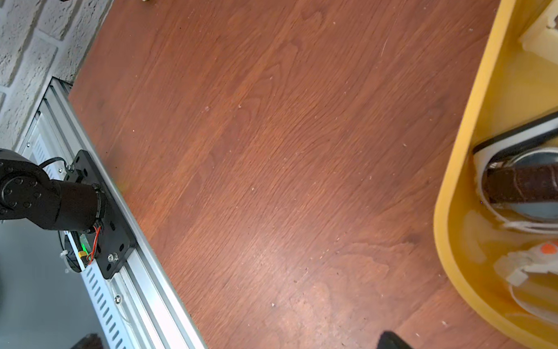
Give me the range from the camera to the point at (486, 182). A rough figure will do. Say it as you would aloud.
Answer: one hundred seventy-six millimetres
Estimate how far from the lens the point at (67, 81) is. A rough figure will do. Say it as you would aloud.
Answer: five hundred seventeen millimetres
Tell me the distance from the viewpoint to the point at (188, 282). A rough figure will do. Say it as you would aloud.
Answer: two hundred eighty-seven millimetres
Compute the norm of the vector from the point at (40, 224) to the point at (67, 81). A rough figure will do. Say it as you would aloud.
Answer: three hundred fifty-three millimetres
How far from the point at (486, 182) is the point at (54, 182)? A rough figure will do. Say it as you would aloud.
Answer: four hundred nineteen millimetres
